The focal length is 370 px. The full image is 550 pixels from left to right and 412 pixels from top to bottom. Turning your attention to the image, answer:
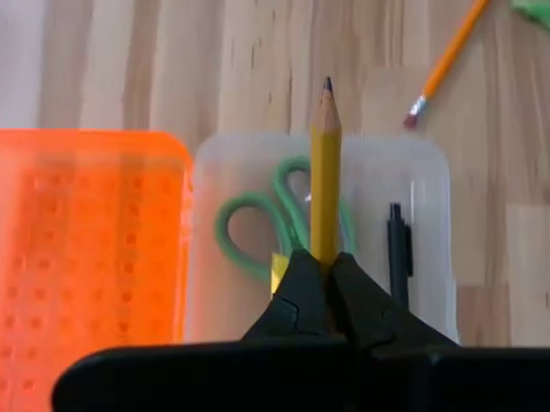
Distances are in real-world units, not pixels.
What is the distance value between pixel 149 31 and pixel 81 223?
0.13 meters

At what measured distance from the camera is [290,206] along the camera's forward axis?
20.7 centimetres

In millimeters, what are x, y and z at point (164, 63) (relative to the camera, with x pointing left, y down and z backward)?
(72, -94, -249)

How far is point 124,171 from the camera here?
0.770 feet

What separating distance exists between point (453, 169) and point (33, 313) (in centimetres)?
26.5

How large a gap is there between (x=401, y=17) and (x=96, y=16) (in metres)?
0.20

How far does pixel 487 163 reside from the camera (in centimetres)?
22.1

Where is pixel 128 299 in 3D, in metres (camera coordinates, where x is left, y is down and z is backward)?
(0.085, 0.055, -0.222)

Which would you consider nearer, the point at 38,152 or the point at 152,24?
the point at 38,152

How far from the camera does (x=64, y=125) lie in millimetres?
247

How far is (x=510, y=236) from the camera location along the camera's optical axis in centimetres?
21.3

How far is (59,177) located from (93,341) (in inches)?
3.97

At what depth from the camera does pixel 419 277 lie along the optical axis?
21.0 centimetres

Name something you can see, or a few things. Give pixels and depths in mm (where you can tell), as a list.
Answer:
- yellow pencil (324, 172): 96 mm
- black pen (395, 246): 208 mm
- bright orange lid (57, 246): 230 mm
- clear box (429, 229)

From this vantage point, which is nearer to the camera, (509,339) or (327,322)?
(327,322)

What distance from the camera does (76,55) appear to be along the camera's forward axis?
255mm

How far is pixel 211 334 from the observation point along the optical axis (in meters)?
0.21

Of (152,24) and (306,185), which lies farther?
(152,24)
